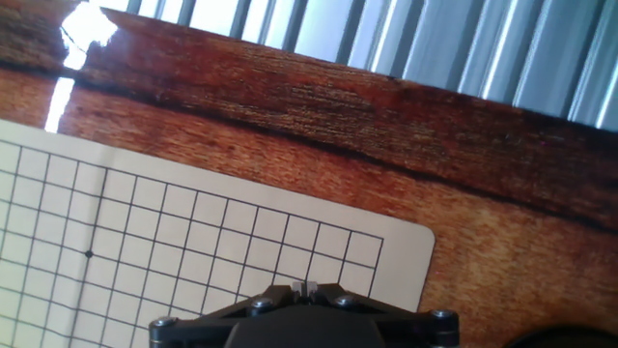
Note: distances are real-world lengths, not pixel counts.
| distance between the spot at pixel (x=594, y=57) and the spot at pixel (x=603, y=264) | 14.2 centimeters. |
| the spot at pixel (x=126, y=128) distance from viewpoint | 32.6 centimeters. |
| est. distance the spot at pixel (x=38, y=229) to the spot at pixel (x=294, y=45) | 23.9 centimeters. |
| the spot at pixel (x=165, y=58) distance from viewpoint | 32.1 centimeters. |
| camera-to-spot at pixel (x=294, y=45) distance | 31.4 centimeters. |
